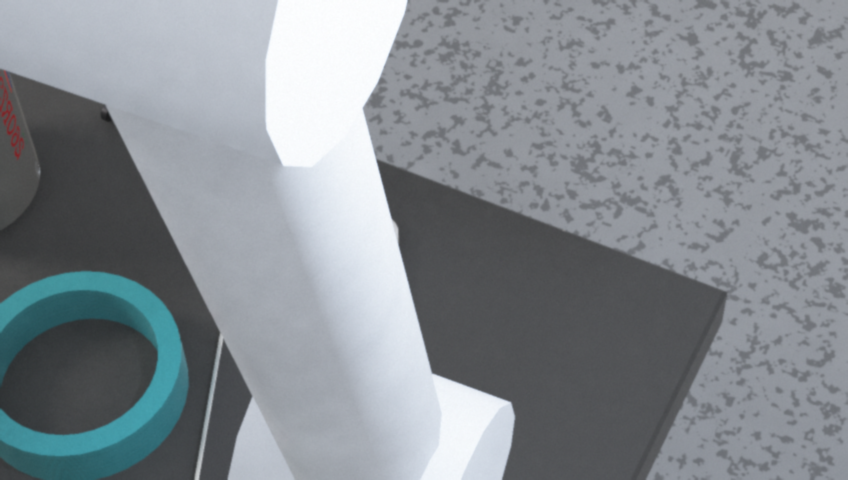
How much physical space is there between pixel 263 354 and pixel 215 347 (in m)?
0.391

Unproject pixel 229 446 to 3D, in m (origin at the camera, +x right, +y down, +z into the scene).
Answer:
(-0.086, 0.091, 0.812)

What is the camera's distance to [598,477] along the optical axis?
0.807m

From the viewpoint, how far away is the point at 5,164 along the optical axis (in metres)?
0.863

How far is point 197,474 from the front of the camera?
0.806 m

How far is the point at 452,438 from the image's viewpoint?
1.883 feet

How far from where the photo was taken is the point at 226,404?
0.825m

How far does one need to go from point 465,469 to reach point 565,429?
0.258 m

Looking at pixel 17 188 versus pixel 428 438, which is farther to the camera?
pixel 17 188

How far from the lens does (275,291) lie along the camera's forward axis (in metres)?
0.428

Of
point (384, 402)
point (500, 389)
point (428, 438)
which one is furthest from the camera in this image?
point (500, 389)

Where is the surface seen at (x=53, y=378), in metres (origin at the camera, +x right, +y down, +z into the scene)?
(-0.170, 0.063, 0.845)

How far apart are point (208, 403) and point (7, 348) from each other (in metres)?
0.098

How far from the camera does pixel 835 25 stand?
6.135 feet

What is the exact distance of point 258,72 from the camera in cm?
31.3

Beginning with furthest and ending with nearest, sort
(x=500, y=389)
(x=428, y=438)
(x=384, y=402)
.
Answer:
(x=500, y=389) > (x=428, y=438) > (x=384, y=402)

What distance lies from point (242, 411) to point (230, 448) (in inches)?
0.75

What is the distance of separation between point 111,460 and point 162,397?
0.035m

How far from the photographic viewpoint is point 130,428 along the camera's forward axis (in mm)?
801

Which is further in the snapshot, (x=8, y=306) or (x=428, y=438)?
(x=8, y=306)

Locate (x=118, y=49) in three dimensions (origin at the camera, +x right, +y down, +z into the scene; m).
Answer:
(-0.054, -0.033, 0.324)

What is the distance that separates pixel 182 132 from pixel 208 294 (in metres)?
0.093
